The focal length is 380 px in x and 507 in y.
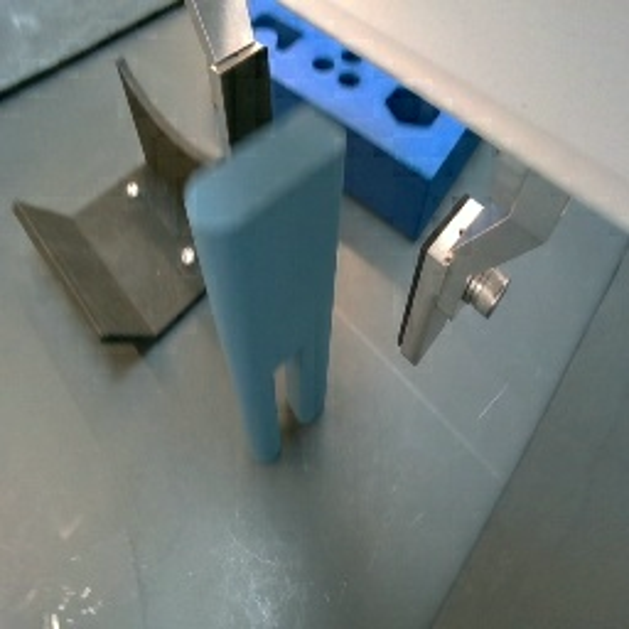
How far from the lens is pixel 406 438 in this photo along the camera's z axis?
0.234 m

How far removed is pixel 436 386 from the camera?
0.249m

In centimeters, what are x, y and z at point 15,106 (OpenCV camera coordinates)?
(-28.7, -15.3, 37.4)

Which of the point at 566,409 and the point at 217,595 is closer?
the point at 217,595

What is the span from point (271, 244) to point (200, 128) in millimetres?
281

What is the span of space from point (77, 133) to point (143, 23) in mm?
154

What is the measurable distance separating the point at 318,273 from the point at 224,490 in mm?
124

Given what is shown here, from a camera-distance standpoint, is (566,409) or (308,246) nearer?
(308,246)

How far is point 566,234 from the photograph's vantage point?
1.007 ft

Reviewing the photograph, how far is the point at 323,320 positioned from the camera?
175 mm

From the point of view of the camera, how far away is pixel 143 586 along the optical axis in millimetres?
199

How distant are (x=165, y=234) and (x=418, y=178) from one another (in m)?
0.190

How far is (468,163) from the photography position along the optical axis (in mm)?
342

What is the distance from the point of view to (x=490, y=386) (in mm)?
249

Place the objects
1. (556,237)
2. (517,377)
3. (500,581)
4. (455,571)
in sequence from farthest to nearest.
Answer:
(556,237)
(517,377)
(455,571)
(500,581)

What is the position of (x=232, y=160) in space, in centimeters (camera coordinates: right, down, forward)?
(-2.2, -3.5, 11.5)

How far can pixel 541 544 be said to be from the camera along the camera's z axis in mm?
182

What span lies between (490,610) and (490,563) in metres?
0.019

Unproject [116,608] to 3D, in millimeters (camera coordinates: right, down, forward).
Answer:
(-98, 113, 195)

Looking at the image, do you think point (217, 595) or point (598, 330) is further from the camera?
point (598, 330)

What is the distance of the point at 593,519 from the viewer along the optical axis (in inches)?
6.94

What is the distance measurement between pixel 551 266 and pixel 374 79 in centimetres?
17.7

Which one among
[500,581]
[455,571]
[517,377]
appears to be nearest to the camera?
[500,581]
